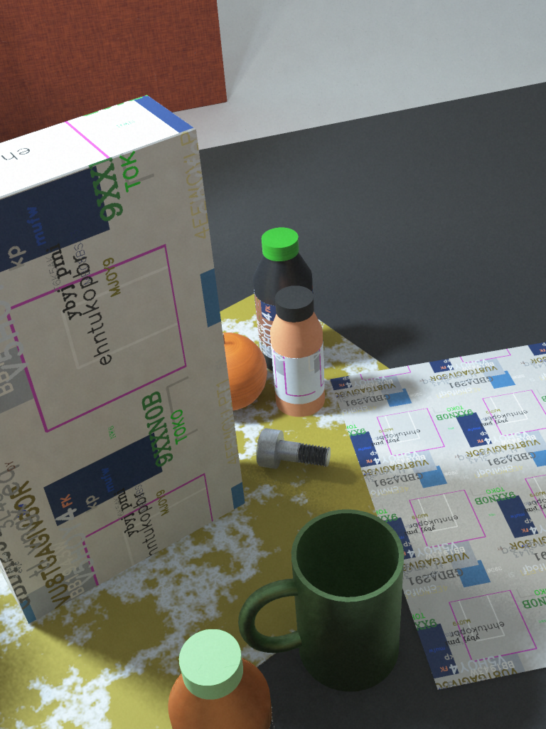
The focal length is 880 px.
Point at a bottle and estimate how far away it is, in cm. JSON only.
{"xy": [297, 353], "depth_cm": 69.4}
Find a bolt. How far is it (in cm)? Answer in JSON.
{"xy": [287, 450], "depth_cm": 68.4}
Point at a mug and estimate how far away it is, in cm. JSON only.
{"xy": [332, 623], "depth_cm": 50.7}
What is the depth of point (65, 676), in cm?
57.5
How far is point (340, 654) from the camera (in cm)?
52.7
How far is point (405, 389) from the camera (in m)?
0.757
